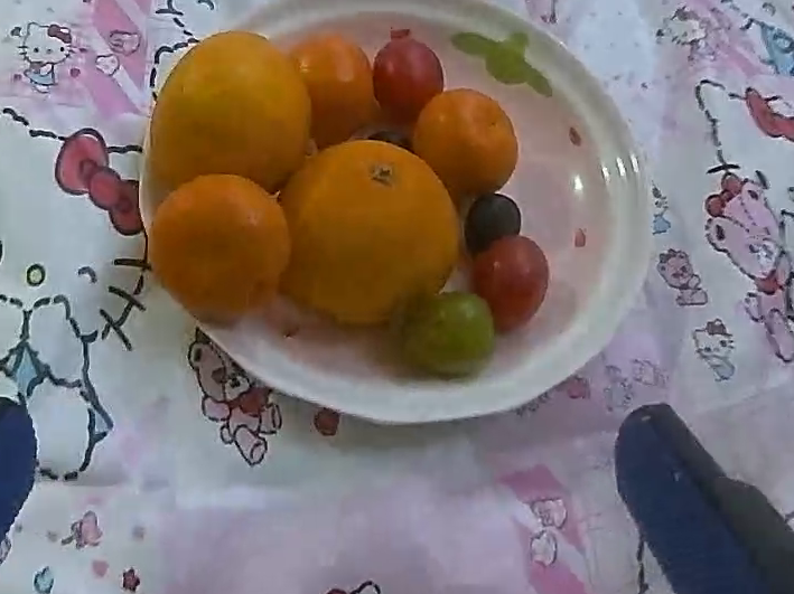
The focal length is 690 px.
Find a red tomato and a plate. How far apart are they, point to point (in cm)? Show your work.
Red tomato: pixel (508, 276), depth ≈ 23.5 cm
Plate: pixel (577, 186), depth ≈ 27.4 cm
Difference in the image plane ≈ 5.3 cm
Depth difference = 27.4 - 23.5 = 3.9 cm
Distance = √(difference in the image plane² + depth difference²) = √(5.3² + 3.9²) = 6.6 cm
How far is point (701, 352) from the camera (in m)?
0.236
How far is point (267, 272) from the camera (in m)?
0.206
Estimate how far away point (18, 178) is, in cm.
23.7
